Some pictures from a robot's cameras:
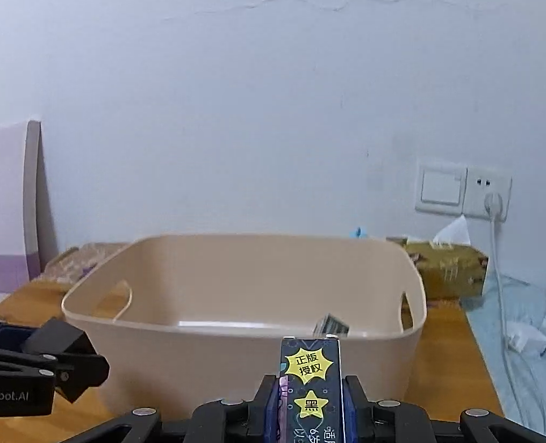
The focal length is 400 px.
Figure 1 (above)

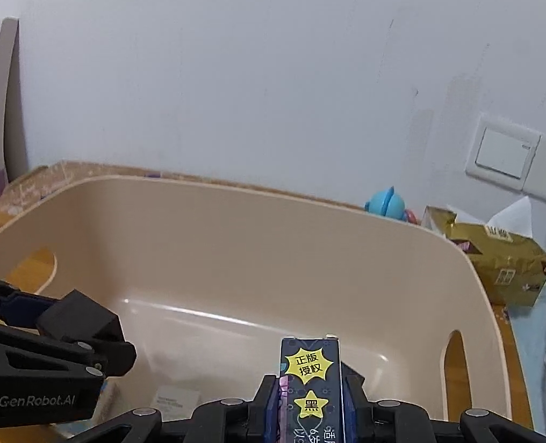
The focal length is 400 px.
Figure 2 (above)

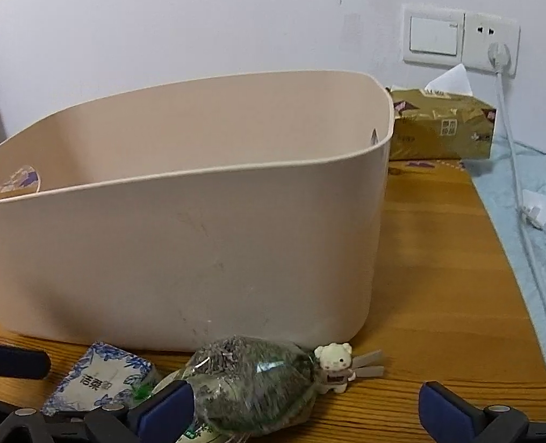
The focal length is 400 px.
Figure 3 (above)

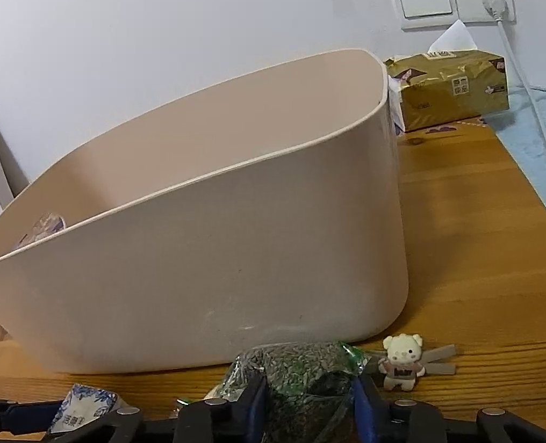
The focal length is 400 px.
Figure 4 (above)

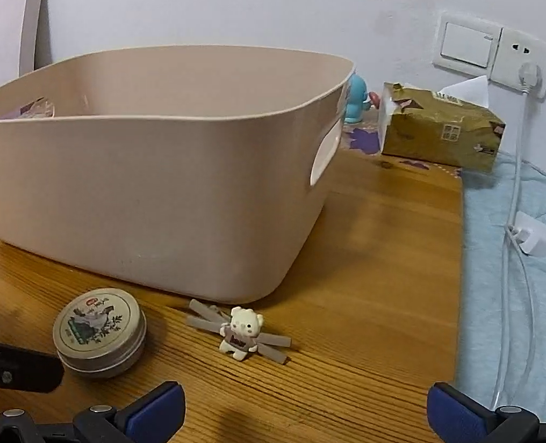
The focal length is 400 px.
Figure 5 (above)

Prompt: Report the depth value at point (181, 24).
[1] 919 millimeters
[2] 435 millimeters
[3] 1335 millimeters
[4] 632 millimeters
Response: [4] 632 millimeters

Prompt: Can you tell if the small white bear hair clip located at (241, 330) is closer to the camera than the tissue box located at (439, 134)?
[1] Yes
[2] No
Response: [1] Yes

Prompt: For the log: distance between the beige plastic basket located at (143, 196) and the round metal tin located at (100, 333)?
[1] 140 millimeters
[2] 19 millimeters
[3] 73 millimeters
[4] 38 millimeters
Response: [3] 73 millimeters

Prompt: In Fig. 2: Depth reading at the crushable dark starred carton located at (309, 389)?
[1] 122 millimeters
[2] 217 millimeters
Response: [1] 122 millimeters

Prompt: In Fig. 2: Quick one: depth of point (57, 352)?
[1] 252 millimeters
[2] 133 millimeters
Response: [2] 133 millimeters

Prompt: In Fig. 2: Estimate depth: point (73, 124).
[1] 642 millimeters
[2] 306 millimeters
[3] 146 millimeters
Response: [1] 642 millimeters

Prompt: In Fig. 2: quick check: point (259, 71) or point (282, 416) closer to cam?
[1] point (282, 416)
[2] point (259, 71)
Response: [1] point (282, 416)

